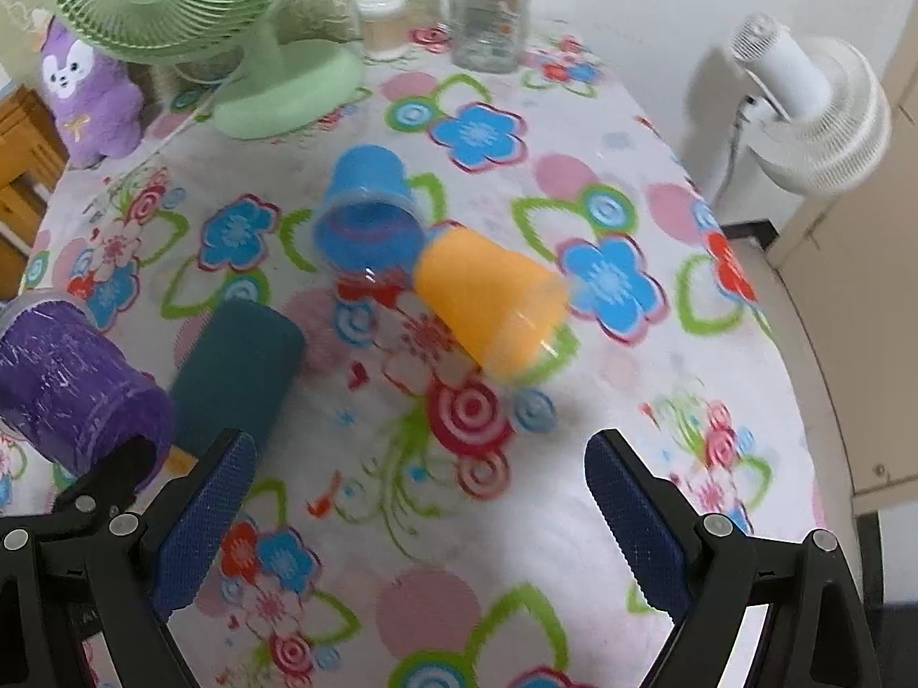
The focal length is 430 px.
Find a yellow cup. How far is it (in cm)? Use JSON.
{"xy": [502, 304], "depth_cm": 20.6}
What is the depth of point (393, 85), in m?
0.400
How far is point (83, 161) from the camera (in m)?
0.403
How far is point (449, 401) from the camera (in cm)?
25.2
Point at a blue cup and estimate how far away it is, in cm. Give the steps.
Position in the image: (366, 225)
Edge pixels: (369, 145), (369, 276)
Size in the image = 276 - 145 = 131 px
Physical size ≈ 9.2 cm
Depth = focal length × physical size / size in the image = 430 × 9.2 / 131 = 30.2 cm
